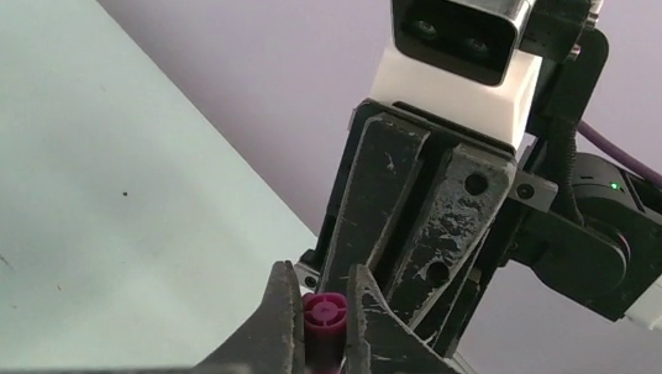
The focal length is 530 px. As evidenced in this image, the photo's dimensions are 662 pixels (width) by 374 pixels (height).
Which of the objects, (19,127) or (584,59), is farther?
(19,127)

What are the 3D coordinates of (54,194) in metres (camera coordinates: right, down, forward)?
(-0.224, 0.006, 0.432)

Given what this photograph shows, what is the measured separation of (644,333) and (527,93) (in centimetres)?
56.8

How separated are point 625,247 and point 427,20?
154mm

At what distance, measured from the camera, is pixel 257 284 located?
0.531 meters

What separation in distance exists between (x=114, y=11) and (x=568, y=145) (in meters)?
0.633

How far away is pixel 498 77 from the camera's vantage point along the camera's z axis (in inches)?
7.06

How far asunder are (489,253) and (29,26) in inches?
20.47

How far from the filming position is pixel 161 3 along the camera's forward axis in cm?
67.9

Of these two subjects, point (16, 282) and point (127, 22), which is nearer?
point (16, 282)

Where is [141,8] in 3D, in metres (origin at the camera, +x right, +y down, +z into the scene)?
(-0.241, -0.227, 0.687)

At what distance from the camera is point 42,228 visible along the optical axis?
40.5 cm

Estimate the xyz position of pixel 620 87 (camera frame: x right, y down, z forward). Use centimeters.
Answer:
(30.1, -10.4, 55.0)

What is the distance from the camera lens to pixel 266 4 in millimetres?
641

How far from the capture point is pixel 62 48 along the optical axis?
1.796ft

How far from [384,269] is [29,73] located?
44.8 centimetres

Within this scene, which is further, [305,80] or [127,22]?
[127,22]

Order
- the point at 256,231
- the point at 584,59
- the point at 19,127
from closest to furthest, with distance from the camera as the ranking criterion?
the point at 584,59 → the point at 19,127 → the point at 256,231

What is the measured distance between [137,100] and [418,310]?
1.584ft

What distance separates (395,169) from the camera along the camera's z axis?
0.596 ft

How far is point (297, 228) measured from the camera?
0.639 meters

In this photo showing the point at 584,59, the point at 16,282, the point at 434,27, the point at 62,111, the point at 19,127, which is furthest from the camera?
the point at 62,111

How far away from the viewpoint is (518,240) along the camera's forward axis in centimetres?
24.8
